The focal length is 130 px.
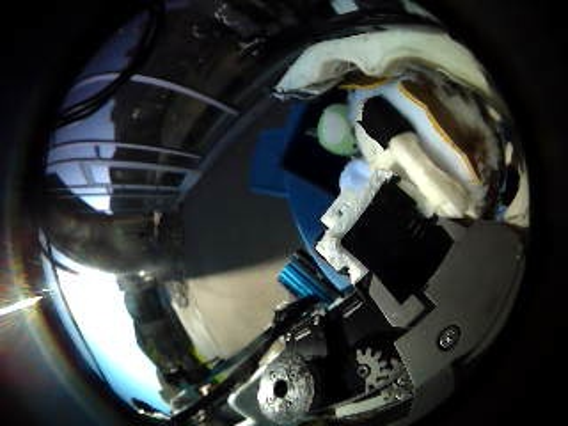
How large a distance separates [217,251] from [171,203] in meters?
2.591

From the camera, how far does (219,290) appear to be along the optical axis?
2.276 metres

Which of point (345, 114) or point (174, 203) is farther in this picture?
point (174, 203)

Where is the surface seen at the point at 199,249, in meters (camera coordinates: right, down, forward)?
(-1.865, 0.886, 2.648)

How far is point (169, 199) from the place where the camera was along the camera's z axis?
3.065 m

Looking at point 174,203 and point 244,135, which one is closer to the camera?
point 244,135

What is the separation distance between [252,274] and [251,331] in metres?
1.295

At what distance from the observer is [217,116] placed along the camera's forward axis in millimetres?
1554

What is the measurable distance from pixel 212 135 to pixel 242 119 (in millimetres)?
689

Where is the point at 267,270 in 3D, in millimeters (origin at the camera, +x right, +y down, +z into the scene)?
(-195, 727, 1522)

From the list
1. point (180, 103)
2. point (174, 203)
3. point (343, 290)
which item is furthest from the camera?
point (174, 203)

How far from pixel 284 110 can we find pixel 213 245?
2.352m

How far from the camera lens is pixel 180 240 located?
11.756ft

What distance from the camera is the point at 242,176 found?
169.9 cm

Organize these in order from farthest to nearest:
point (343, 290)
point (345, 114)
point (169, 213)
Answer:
point (169, 213) → point (343, 290) → point (345, 114)

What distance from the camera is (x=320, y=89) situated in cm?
28.6

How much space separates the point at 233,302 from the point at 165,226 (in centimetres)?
412.2

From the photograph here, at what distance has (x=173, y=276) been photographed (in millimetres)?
3835

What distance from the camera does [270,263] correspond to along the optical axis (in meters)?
1.485

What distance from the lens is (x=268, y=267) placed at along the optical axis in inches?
59.10

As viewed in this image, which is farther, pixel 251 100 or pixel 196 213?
pixel 196 213

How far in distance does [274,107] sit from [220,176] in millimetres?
1288

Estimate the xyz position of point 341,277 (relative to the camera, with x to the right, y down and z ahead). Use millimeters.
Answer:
(169, 199, 351)
